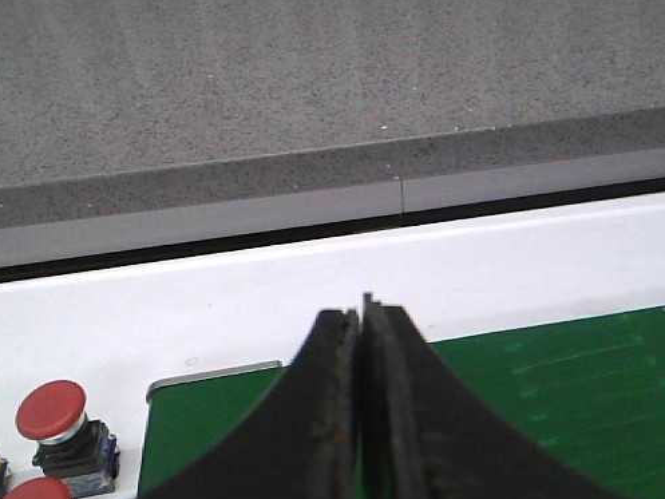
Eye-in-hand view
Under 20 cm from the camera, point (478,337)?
no
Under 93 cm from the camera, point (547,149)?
yes
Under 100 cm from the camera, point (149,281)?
yes
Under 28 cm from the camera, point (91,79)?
no
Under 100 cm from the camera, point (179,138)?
yes
